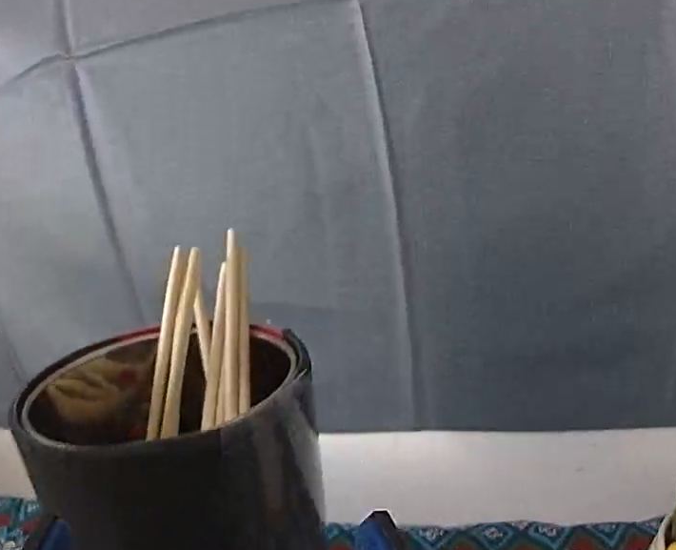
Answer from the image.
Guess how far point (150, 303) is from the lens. Approximately 16.8in.
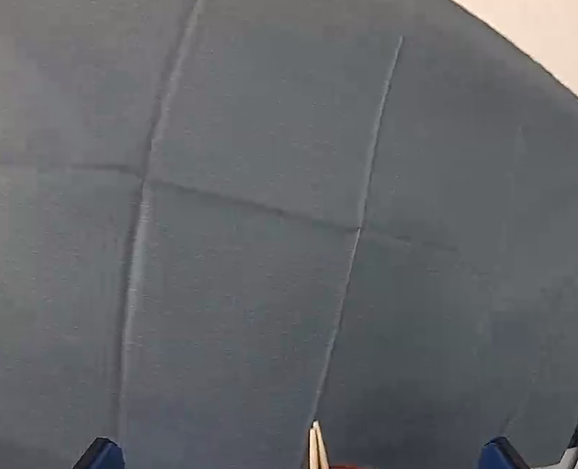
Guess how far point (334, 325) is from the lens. Approximately 16.8in.
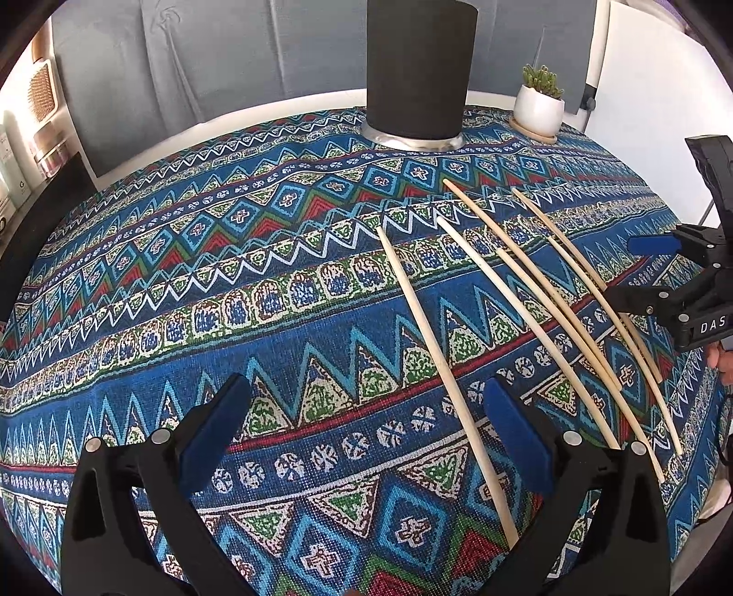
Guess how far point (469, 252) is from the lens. Approximately 6.2in.
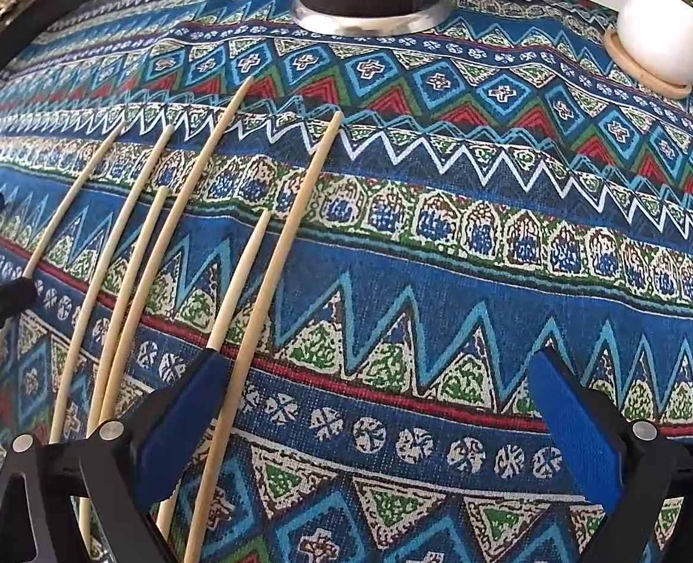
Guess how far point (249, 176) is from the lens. Approximately 6.0in.
